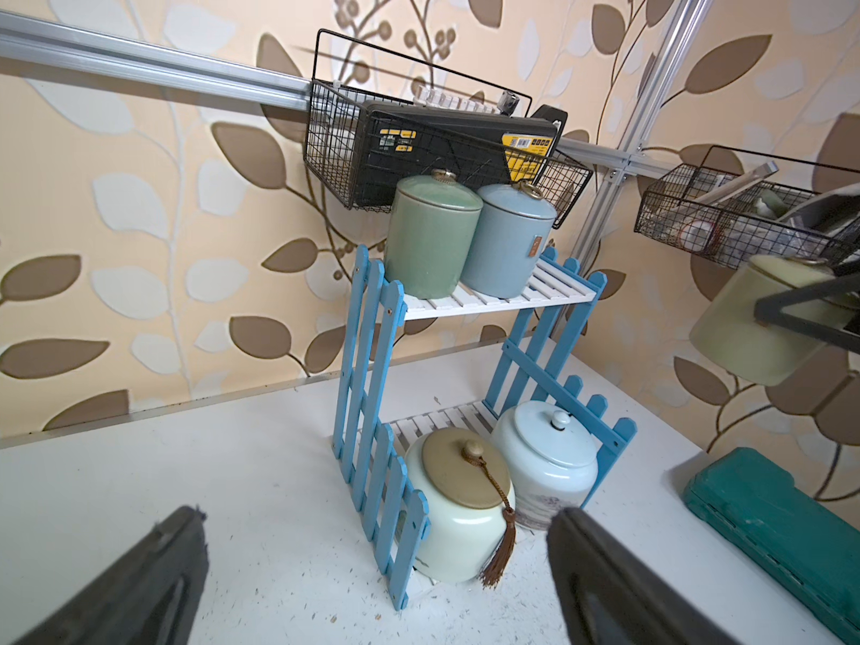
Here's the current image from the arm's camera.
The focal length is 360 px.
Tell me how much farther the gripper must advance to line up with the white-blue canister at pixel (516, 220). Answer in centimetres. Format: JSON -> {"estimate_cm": 27}
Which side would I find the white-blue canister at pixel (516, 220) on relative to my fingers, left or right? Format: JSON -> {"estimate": "right"}
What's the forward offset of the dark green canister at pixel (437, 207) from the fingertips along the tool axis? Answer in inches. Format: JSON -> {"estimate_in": 10}
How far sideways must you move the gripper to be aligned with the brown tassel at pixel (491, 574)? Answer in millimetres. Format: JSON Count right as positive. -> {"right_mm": 116}
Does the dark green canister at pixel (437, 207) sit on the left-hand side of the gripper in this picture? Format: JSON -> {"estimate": false}
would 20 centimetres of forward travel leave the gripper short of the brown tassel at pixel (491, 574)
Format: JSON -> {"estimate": false}
